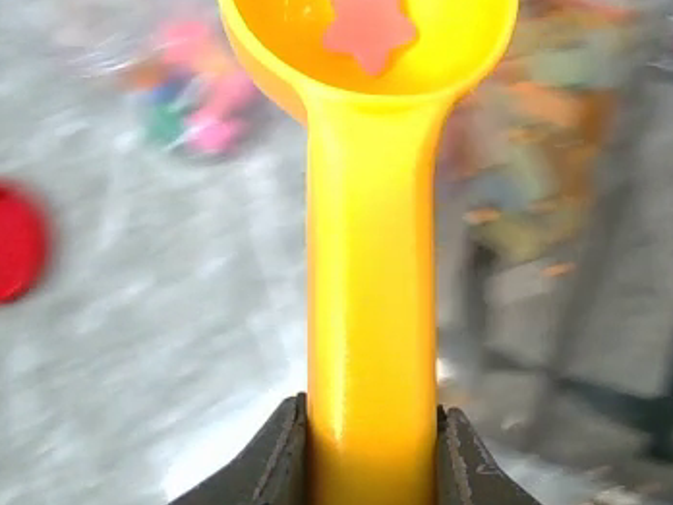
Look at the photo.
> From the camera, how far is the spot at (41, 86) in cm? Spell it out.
Forty-two centimetres.
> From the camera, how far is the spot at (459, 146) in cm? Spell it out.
Thirty-six centimetres.
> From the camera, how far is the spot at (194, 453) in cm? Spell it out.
Thirty-six centimetres.
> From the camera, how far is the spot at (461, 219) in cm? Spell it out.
Thirty-six centimetres.
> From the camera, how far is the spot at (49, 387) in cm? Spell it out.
Thirty-eight centimetres.
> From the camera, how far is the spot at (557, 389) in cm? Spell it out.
Thirty-four centimetres.
